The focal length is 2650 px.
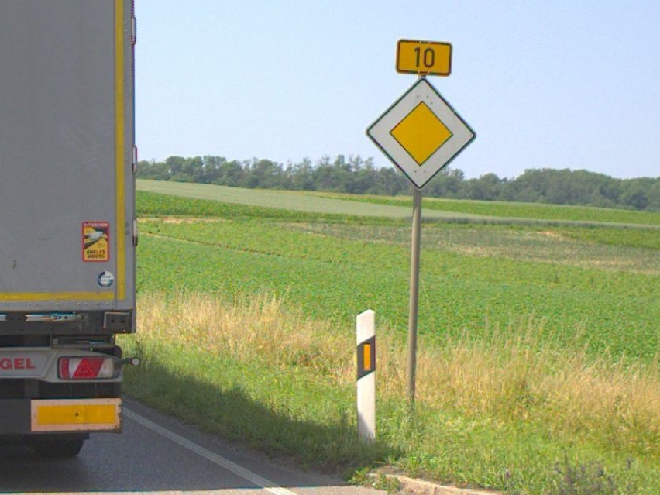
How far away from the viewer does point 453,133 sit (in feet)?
63.0

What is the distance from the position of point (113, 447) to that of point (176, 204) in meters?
2.91

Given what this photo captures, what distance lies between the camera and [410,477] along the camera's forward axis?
16633 mm

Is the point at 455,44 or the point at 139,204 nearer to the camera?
the point at 139,204

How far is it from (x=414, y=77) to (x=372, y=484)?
3.39 m

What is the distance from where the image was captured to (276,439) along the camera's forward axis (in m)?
20.1

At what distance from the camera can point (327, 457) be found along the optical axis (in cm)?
1852

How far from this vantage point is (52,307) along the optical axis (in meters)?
15.9

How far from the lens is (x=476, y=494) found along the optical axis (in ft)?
50.5

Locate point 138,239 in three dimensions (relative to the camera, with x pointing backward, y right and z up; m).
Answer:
(-15.81, -1.14, 0.04)

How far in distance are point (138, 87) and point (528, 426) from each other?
21.6 ft

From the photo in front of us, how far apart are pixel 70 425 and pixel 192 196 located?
156 cm

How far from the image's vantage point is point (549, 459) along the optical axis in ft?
57.3

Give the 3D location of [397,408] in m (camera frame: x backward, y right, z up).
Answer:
(-21.86, 0.56, -1.32)

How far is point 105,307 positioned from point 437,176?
399cm

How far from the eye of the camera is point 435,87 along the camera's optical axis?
1935cm

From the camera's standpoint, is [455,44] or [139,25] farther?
[455,44]

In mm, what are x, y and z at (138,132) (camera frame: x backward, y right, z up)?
(-15678, -1135, 676)

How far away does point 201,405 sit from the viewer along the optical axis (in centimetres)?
2429

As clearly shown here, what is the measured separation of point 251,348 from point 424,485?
16699 mm
